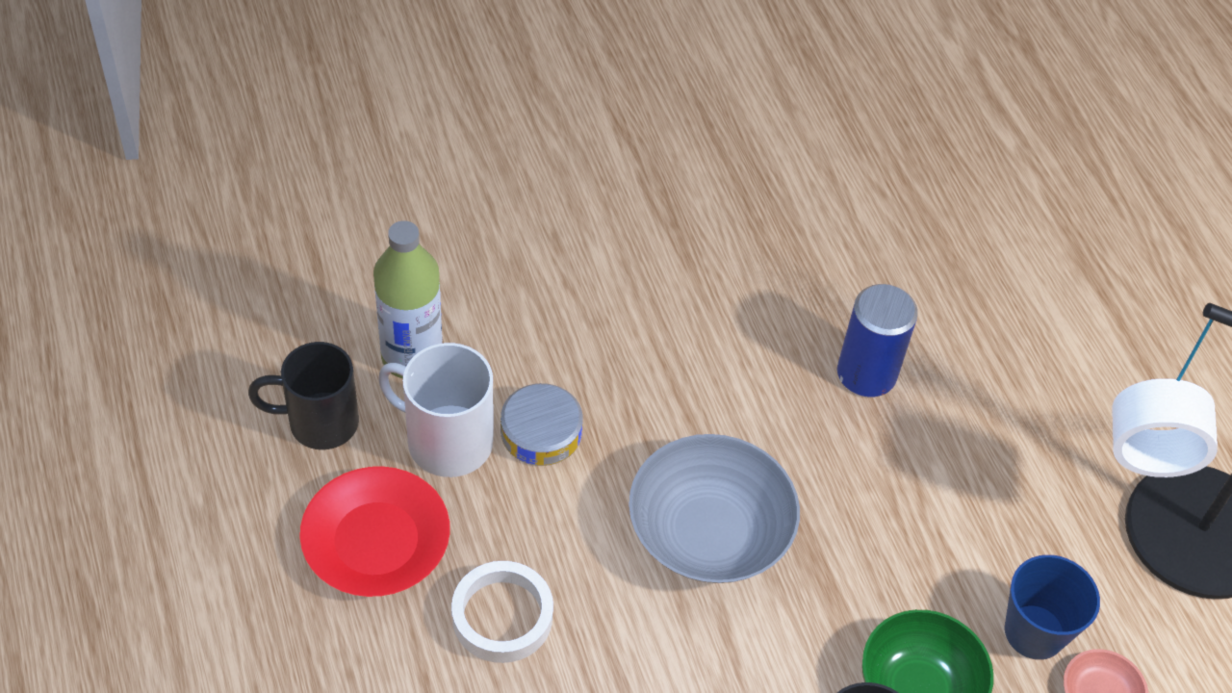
### How far is the plate at (374, 531) from where the picture was taken? In metres, please.
1.75 m

### Judging from the image, how far is the plate at (374, 531) from the mug at (315, 380)? In metres, please.
0.18 m

### Is the mug at (315, 380) less than 1 m away from where the picture was taken? True or false?
false

### depth from camera for the surface at (428, 96)
In metres, please.
2.10 m

### Less than 1 m between the lens and the can at (541, 424)? True or false?
false

### Estimate the real-world distance between the surface at (1035, 616) and the surface at (428, 96). In metres, please.
0.93 m

### Farther one, the surface at (663, 247) or the surface at (501, 577)?
the surface at (663, 247)

